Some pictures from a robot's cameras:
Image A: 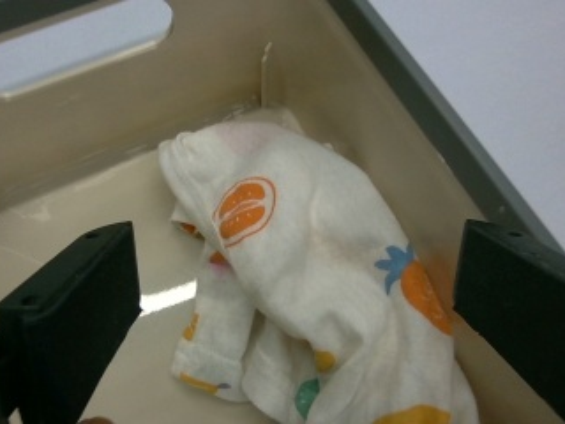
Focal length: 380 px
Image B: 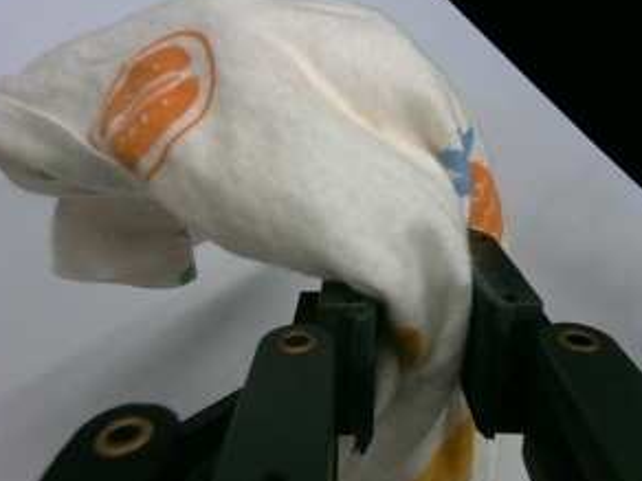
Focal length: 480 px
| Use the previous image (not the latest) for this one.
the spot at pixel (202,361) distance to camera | 15 cm. |
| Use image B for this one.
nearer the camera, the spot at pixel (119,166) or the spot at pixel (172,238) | The spot at pixel (119,166). |
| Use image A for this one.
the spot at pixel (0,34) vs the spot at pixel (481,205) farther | The spot at pixel (0,34). |
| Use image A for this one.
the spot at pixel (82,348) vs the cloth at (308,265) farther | The cloth at (308,265). |
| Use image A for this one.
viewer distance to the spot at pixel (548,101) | 23 cm. |
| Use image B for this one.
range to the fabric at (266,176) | 7 cm. |
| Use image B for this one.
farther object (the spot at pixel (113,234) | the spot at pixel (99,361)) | The spot at pixel (99,361). |
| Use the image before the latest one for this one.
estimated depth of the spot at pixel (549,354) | 7 cm. |
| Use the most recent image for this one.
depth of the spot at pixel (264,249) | 8 cm. |
